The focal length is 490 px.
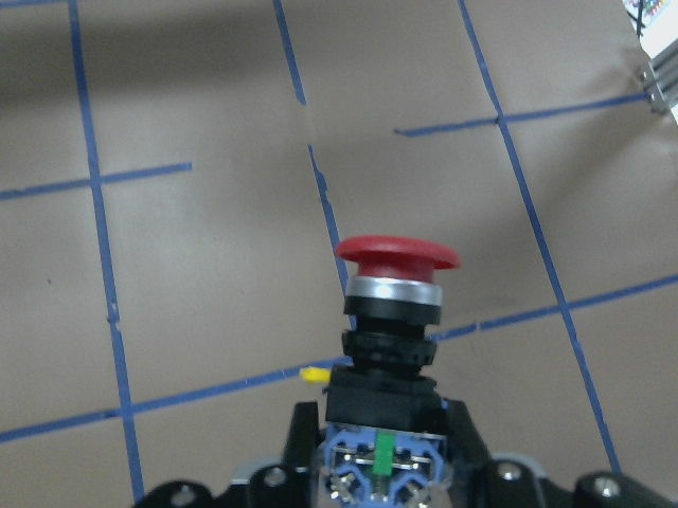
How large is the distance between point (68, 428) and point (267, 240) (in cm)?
26.5

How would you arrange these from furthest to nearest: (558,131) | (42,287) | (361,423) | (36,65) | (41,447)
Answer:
1. (558,131)
2. (36,65)
3. (42,287)
4. (41,447)
5. (361,423)

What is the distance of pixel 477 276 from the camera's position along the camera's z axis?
0.557 m

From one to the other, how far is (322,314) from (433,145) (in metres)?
0.244

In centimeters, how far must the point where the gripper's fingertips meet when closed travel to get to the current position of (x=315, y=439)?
3.3

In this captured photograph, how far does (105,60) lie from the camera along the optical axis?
0.566m

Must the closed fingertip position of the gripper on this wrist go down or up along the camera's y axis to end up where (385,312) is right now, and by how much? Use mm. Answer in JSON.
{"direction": "up", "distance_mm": 39}

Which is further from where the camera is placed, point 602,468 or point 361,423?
point 602,468

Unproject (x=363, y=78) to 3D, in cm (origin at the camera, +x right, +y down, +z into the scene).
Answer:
(2.8, -21.4, 60.1)

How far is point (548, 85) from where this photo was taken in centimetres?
63.1

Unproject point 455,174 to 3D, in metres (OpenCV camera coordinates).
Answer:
(0.135, -0.095, 0.585)

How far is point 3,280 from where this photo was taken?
1.621 feet

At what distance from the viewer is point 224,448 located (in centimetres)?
48.2

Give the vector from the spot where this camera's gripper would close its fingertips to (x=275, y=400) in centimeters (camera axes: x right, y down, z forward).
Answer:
(-7.8, 9.1, 33.9)

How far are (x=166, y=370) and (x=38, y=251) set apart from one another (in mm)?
182

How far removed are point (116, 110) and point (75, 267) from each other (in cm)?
18.2

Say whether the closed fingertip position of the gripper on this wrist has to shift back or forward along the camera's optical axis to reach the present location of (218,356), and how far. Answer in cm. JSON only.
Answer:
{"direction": "forward", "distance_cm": 34.2}

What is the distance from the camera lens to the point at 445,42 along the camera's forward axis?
2.063ft

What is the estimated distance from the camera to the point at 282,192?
1.814ft

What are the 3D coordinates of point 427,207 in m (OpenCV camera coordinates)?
(0.100, -0.053, 0.570)

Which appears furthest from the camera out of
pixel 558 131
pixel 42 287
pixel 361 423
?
pixel 558 131

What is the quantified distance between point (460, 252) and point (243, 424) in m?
0.298

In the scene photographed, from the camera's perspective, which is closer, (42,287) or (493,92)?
(42,287)

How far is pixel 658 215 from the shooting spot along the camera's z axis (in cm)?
60.5

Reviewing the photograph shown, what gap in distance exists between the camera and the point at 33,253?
50.4 cm

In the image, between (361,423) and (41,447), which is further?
(41,447)

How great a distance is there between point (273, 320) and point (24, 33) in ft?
1.442
